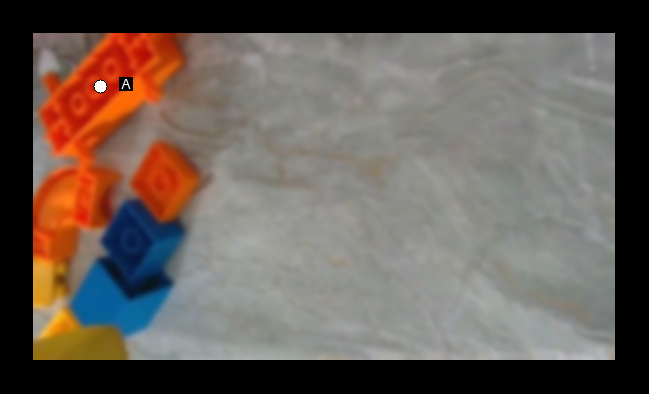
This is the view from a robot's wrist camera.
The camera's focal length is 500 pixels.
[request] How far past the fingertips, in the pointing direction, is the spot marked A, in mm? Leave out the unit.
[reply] 190
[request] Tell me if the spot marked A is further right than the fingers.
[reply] No.
